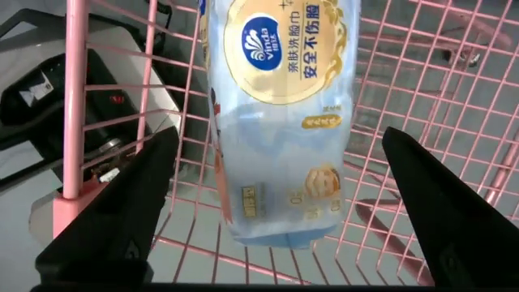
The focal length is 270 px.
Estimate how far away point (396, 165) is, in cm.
12.1
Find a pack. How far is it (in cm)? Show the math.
Location: (279, 122)
Endpoints: (211, 124), (350, 124)
Size in the image = 350 − 211 = 139 px
Real size ≈ 7.8 cm
Distance from the camera = focal length × real size / size in the image = 270 × 7.8 / 139 = 15.2 cm
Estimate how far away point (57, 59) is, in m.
0.67
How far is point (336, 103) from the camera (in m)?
0.14
